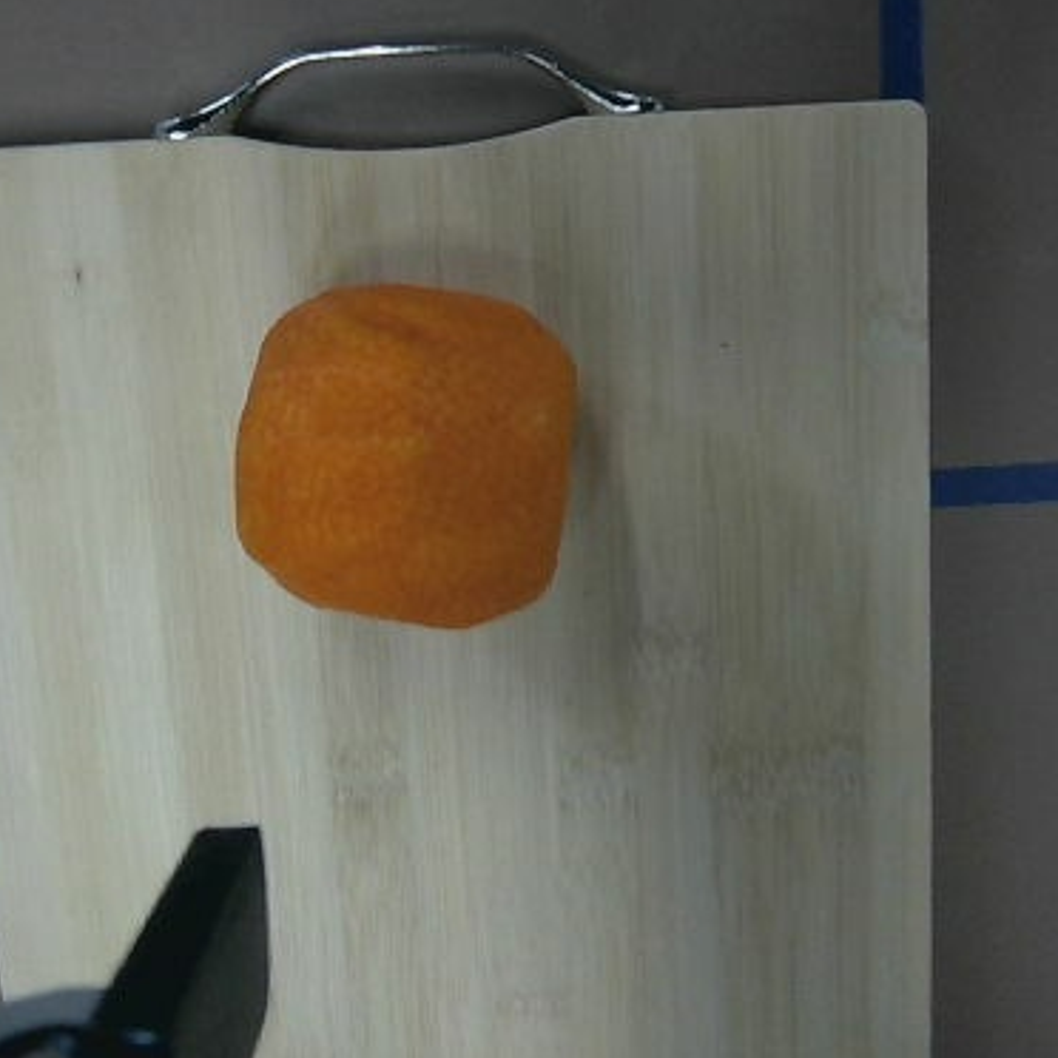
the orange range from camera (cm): 25.4
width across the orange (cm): 6.8
